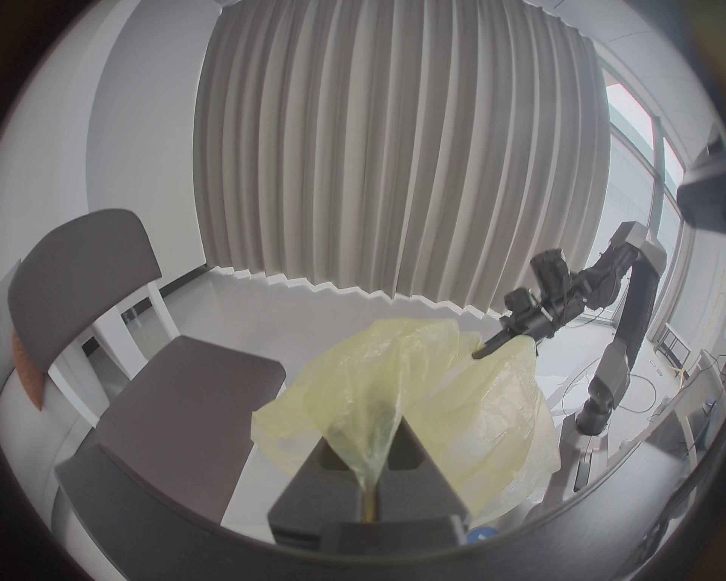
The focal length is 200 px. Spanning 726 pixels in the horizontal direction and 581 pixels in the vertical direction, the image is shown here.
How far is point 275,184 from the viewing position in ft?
4.334

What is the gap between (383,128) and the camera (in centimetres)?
100.0

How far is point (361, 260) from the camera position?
1496mm

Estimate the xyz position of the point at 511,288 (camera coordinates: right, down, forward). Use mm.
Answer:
(1142, -25, 1287)

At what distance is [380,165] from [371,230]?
0.443 m

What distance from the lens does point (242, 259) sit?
165.6cm

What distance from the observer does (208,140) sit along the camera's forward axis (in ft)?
3.746

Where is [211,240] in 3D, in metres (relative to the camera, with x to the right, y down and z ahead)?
(-1.499, -0.500, 1.608)

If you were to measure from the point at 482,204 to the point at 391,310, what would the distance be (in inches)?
39.06

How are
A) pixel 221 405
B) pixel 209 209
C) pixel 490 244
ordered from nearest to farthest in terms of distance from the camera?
1. pixel 221 405
2. pixel 490 244
3. pixel 209 209

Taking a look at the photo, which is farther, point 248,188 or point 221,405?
point 248,188

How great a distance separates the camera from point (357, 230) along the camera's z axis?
1389mm

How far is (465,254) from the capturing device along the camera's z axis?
1.319m

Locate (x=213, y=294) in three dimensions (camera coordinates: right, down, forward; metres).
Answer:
(-1.249, 0.030, 1.397)

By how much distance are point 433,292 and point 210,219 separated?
6.978 ft

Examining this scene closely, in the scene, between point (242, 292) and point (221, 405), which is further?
point (242, 292)

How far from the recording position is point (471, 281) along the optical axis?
1.340m

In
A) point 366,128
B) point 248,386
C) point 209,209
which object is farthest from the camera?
point 209,209

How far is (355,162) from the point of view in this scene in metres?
1.159

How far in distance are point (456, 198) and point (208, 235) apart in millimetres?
2191

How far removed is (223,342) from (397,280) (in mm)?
1288

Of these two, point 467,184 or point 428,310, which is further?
point 428,310

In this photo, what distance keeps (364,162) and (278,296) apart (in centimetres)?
117.5
